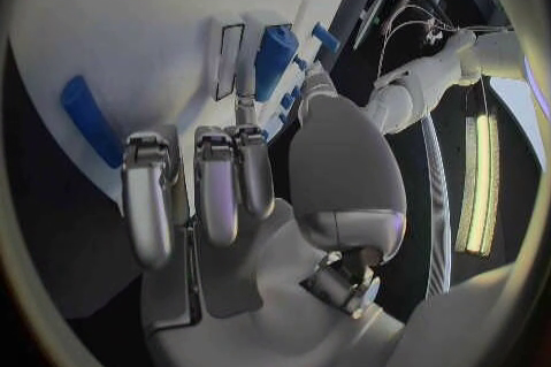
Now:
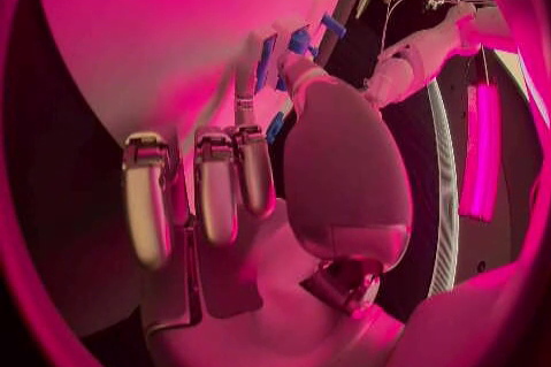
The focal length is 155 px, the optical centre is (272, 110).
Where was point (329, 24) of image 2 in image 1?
[322, 37]
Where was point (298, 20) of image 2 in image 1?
[281, 15]
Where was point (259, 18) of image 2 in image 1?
out of view
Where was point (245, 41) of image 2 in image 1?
[206, 24]
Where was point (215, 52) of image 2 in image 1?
[161, 26]
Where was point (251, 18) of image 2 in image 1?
out of view
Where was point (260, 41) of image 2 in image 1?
[223, 24]
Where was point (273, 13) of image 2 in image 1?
out of view
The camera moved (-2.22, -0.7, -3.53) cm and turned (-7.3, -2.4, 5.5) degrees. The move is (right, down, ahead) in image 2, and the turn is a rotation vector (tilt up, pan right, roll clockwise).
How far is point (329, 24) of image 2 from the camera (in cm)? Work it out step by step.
In image 1: (322, 37)
Lens distortion: too large to triangulate
Estimated depth ≈ 22.7 cm
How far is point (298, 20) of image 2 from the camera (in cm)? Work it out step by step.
In image 1: (281, 15)
Lens distortion: too large to triangulate
Estimated depth ≈ 15.6 cm
